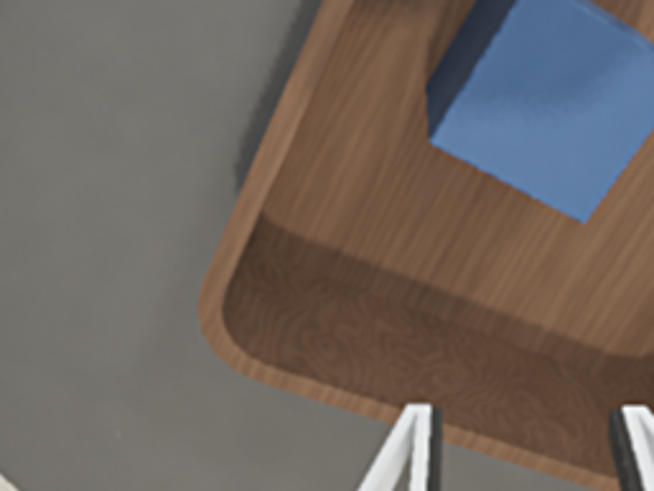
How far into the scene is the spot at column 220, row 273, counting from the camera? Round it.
19 cm
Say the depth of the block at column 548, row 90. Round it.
16 cm
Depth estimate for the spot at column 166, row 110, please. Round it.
22 cm
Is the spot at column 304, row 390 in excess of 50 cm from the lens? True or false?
false
